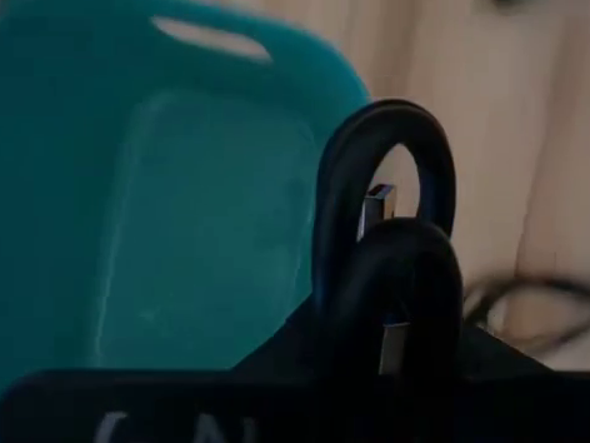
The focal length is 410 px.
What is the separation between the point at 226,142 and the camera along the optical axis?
0.307m

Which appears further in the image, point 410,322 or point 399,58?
point 399,58

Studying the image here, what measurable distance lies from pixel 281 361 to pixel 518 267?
0.308m

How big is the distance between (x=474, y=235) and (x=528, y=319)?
0.084 metres

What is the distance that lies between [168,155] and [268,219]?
8.7 centimetres

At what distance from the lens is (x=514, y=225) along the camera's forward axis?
307 mm

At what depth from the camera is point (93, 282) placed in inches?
12.28

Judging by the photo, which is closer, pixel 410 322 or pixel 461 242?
pixel 410 322

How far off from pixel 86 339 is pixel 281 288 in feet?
0.489

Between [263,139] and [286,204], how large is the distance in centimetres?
5.1

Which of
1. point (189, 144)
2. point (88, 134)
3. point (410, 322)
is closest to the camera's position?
point (410, 322)

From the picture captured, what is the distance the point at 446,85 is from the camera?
0.301 m

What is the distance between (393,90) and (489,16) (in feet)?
0.305

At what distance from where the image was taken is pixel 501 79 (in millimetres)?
298

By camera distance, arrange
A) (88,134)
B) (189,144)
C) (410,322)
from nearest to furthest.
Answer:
(410,322) < (88,134) < (189,144)

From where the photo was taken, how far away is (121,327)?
12.67 inches

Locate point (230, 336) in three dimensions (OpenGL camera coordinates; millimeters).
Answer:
(-49, -89, -321)

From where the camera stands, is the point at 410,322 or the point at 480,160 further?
the point at 480,160

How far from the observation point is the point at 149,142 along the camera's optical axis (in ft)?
1.011

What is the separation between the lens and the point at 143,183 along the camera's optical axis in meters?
0.312

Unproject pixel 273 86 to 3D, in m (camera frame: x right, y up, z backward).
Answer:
(-0.015, 0.094, -0.285)

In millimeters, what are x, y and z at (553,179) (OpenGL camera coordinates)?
(206, 34, -302)

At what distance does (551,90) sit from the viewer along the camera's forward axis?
29.7 centimetres
